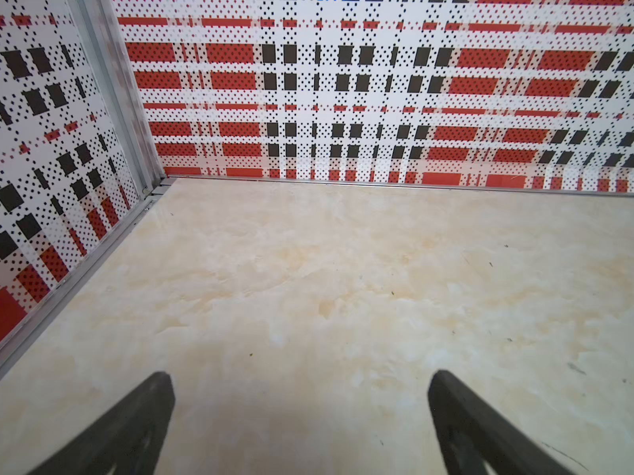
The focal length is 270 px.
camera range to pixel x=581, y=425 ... 196 mm
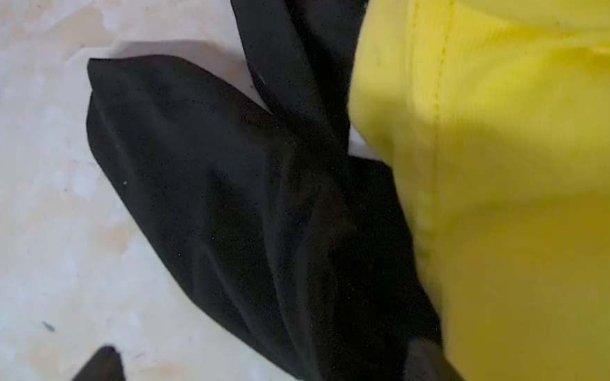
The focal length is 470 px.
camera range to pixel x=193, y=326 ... 207 mm
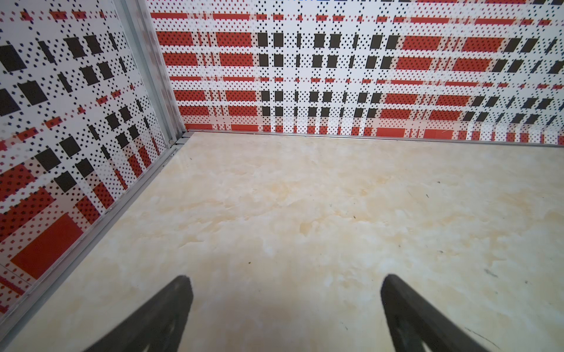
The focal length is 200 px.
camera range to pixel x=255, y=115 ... 482 mm
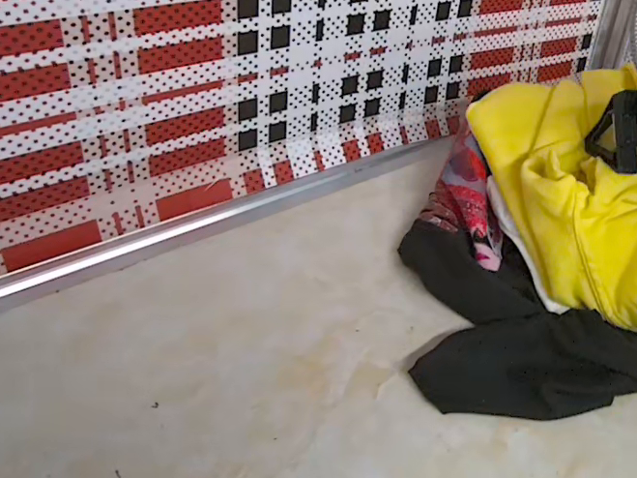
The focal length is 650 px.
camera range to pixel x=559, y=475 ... 465 mm
